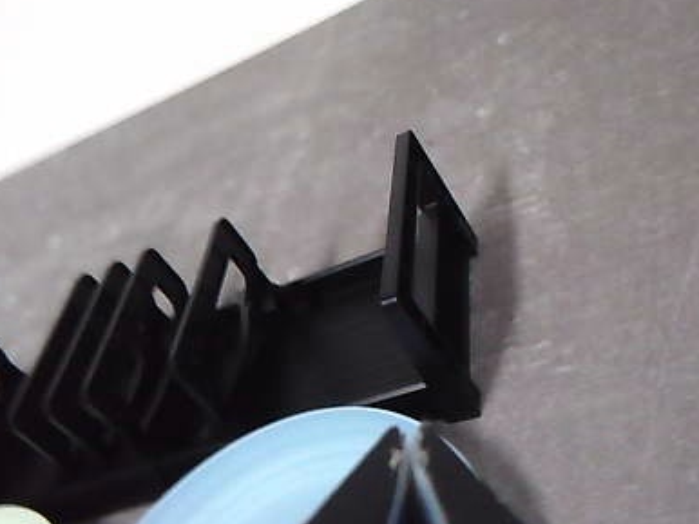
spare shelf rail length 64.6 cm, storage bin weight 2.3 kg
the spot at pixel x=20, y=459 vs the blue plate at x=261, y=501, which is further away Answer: The spot at pixel x=20, y=459 is more distant.
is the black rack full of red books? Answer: No, there are no red books in the rack.
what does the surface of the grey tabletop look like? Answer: mottled grey with pale streaks
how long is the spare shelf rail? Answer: The spare shelf rail is 64.6 cm long.
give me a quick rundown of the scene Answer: A black slotted rack with upright dividers sits on a mottled grey surface. A light blue round item is at the bottom by the dark gripper tips, and part of a pale greenish item shows in the lower left corner. The upper left corner is plain white.
